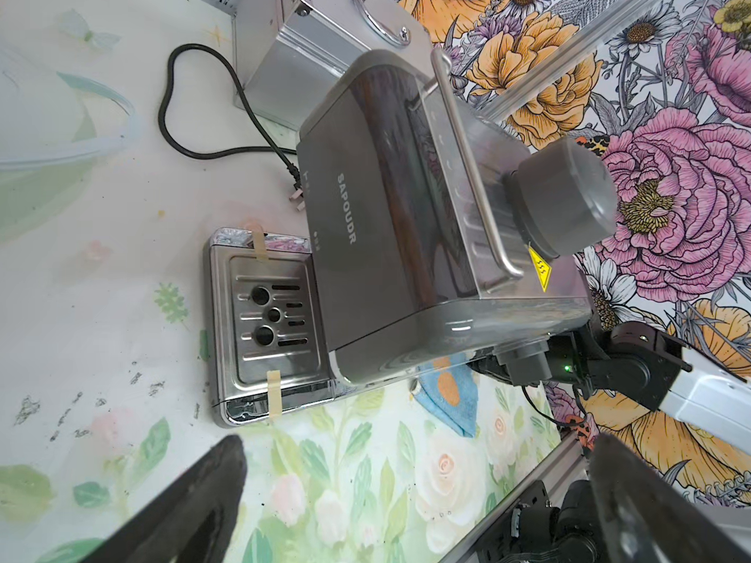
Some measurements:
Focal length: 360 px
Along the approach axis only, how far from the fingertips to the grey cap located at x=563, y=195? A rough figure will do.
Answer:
about 0.15 m
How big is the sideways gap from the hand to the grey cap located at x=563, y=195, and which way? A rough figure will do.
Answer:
0.09 m to the right
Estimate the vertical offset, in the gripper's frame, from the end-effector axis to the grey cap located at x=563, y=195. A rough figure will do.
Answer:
0.02 m up
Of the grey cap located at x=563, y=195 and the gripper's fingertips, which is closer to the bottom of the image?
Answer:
the gripper's fingertips
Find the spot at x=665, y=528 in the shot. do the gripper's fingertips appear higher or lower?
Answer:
higher
